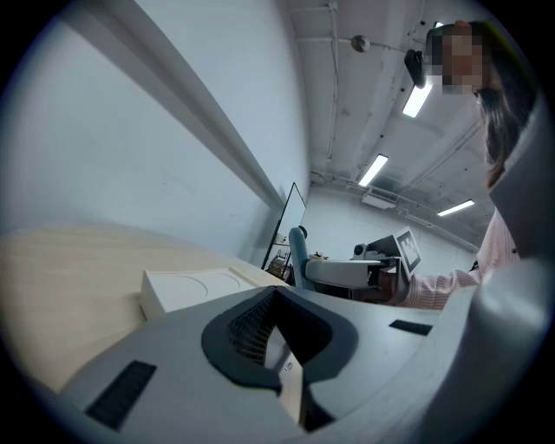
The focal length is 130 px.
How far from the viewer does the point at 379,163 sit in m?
1.925

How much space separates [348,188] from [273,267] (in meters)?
3.286

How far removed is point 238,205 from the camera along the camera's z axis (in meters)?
1.260

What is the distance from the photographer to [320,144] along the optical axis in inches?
100.52

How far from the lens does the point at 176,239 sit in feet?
2.135

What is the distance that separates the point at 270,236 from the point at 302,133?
187.9cm

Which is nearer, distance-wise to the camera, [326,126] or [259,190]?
[259,190]

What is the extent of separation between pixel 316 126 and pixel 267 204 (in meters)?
1.820

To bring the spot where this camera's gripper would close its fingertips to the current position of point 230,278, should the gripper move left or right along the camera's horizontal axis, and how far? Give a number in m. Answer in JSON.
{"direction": "left", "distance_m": 0.125}

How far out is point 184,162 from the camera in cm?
62.1

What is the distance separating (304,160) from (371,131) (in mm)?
1462

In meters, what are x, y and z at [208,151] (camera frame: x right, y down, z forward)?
(-0.427, -0.434, 0.741)

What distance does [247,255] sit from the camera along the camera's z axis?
1.752 m

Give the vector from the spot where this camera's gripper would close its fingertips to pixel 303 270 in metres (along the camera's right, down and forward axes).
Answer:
(0.025, 0.007, 0.033)

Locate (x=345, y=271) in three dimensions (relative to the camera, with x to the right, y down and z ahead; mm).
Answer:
(77, 58, 127)

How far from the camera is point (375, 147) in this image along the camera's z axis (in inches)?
85.84

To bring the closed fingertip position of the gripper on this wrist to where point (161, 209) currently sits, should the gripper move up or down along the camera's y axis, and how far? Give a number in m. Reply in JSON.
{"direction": "up", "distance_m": 0.103}

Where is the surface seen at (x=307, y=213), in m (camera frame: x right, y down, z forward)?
(1.013, -0.146, 4.011)

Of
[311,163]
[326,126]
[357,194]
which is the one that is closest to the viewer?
[326,126]

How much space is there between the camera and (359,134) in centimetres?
206.8

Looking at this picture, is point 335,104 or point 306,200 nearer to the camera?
point 335,104

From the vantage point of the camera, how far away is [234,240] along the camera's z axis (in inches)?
53.63

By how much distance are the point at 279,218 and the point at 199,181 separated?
75.38 inches

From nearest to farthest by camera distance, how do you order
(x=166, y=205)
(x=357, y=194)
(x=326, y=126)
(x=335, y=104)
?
(x=166, y=205), (x=335, y=104), (x=326, y=126), (x=357, y=194)

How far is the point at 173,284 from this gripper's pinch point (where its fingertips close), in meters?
0.215

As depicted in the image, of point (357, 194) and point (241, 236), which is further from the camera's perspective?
point (357, 194)

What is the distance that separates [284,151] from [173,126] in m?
1.221
